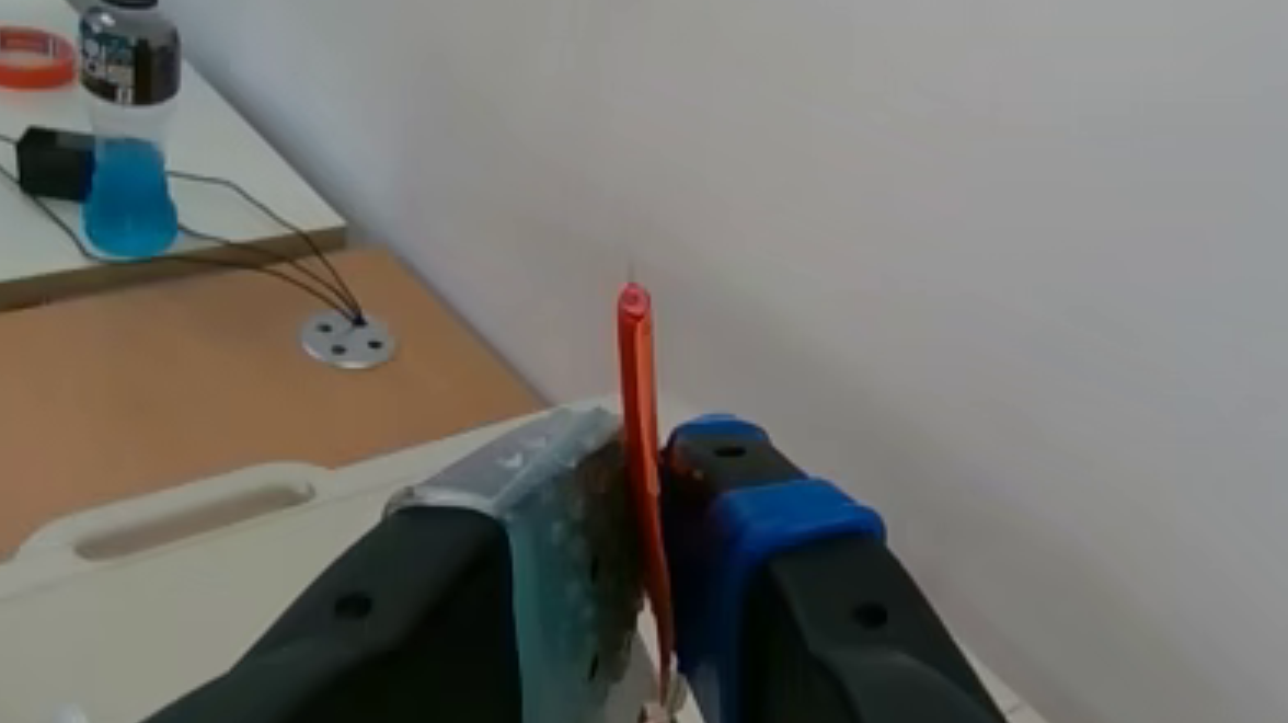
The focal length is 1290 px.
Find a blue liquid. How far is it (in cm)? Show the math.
Location: (133, 225)
Opposite edges: (129, 139), (129, 257)
Span in pixels = 257 − 139 = 118 px
True span ≈ 9.2 cm
Depth = focal length × true span ÷ span in pixels = 1290 × 9.2 ÷ 118 = 100.6 cm
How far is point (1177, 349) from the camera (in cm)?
65.1
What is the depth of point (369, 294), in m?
1.080
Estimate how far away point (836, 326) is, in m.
0.804
